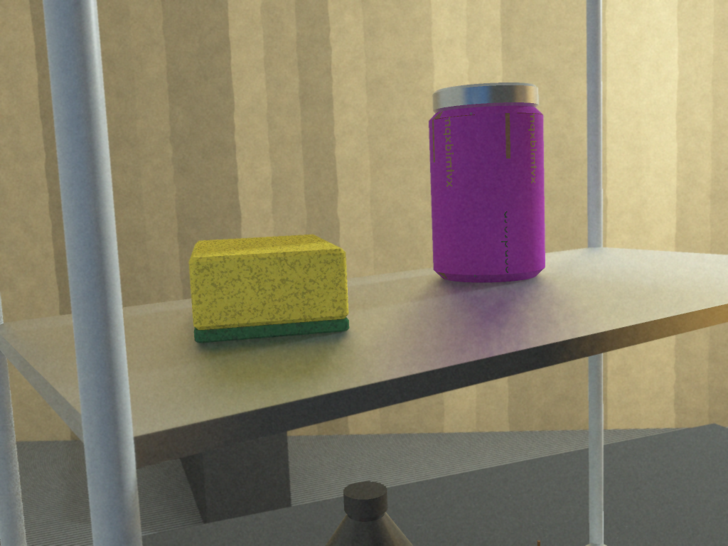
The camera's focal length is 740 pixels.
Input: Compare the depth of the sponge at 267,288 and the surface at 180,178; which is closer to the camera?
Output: The sponge at 267,288.
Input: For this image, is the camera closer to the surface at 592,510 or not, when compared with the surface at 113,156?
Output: Yes.
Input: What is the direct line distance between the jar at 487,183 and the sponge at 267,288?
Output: 19.9 cm.
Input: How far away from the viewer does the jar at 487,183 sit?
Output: 48.7 cm.
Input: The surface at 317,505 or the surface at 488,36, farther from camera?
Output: The surface at 488,36.
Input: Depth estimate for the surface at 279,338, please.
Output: 34.9 cm.
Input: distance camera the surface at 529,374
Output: 323.0 cm.
